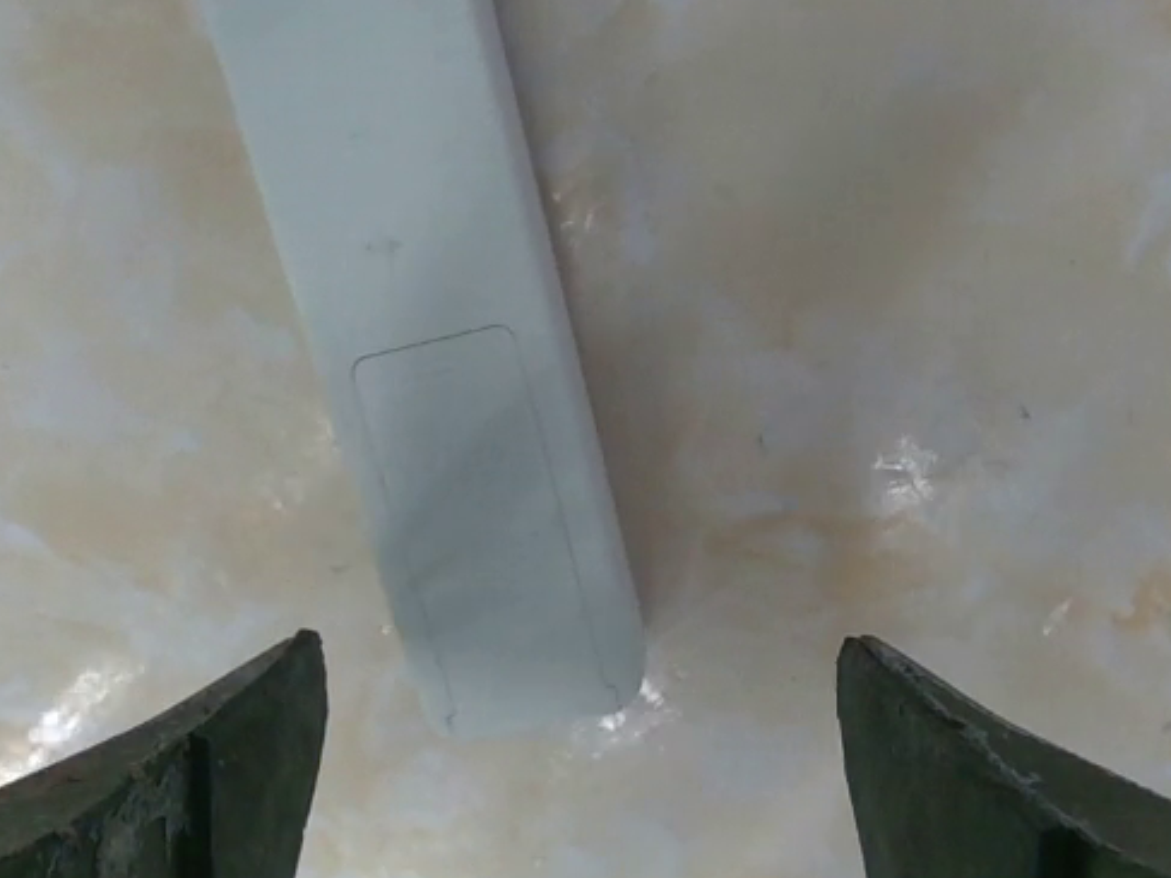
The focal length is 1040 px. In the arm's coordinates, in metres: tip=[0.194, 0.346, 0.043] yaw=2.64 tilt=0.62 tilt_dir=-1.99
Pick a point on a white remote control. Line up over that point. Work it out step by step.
White remote control: pixel (354, 34)
Going straight down, the gripper lands at: (583, 636)
Offset right in the image ≈ -0.031 m
Offset up in the image ≈ 0.085 m
Image right, in the arm's axes = (cos(yaw), sin(yaw)) = (cos(2.64), sin(2.64)) = (-0.877, 0.481)
Image up, in the arm's axes = (-sin(yaw), cos(yaw)) = (-0.481, -0.877)
Move = offset right × image right + offset up × image up = -0.031 × (-0.877, 0.481) + 0.085 × (-0.481, -0.877) = (-0.014, -0.089) m
Target = tip + move = (0.194, 0.346) + (-0.014, -0.089) = (0.180, 0.257) m
Length of the move = √((-0.014)² + (-0.089)²) = 0.090 m
Lined up before the move (within 0.02 m)? 0.090 ≥ 0.02, so no
